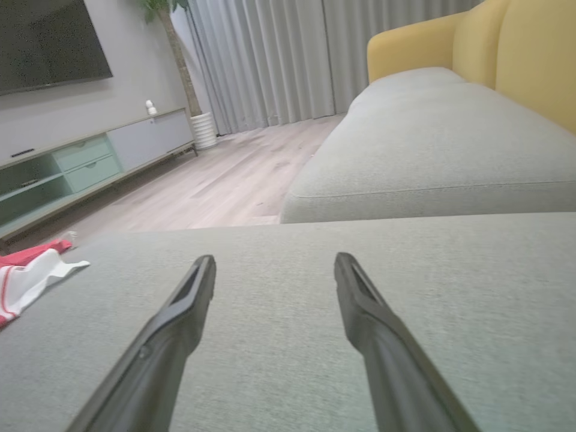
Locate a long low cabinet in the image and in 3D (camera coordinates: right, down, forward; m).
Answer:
(66, 174), at (-1.483, -0.282, 1.899)

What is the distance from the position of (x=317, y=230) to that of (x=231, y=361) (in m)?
0.21

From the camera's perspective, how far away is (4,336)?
281 millimetres

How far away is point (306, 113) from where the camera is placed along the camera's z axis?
12.479 feet

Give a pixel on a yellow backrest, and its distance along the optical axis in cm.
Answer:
[564,72], 69.6 cm

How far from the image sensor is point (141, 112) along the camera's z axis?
2.99m

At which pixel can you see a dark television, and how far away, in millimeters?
(6, 42), 1833 millimeters

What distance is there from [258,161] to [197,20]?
250.3cm

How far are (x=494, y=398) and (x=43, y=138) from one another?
2.82 m

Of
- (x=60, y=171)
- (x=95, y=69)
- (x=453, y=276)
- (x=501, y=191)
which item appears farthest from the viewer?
(x=95, y=69)

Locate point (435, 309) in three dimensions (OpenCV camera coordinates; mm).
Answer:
(101, 64, 202)

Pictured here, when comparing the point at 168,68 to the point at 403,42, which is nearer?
the point at 403,42

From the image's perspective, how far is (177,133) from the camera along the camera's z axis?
2.92m

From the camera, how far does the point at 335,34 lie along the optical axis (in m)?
3.35

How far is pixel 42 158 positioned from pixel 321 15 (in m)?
3.01

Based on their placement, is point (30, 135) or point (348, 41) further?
point (348, 41)

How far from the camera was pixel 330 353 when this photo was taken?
0.18m

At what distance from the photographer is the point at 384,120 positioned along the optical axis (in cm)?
88.6

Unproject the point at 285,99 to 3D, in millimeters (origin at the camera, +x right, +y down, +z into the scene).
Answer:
(-31, -1447, 3804)

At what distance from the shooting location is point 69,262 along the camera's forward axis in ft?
1.45
